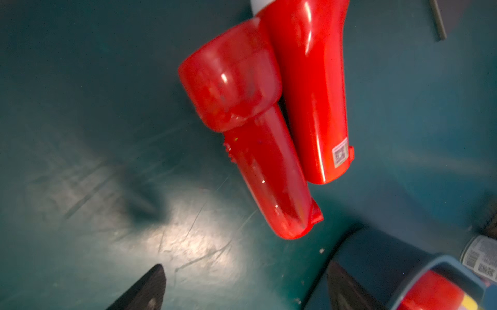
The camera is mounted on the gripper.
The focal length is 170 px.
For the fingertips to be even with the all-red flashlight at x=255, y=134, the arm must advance 2.3 centimetres.
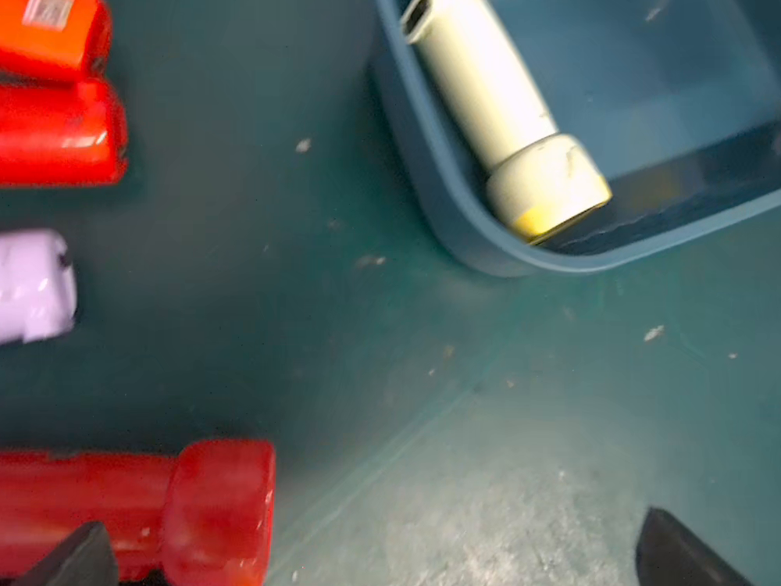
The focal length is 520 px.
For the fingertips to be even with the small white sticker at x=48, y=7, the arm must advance 15.9 centimetres.
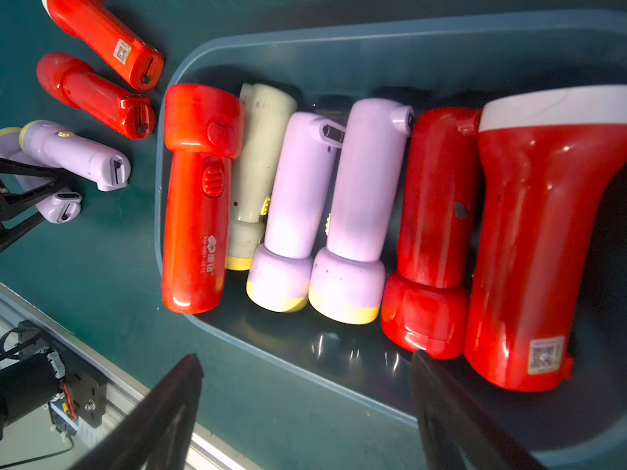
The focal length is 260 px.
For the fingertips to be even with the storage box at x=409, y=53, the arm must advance 8.5 centimetres.
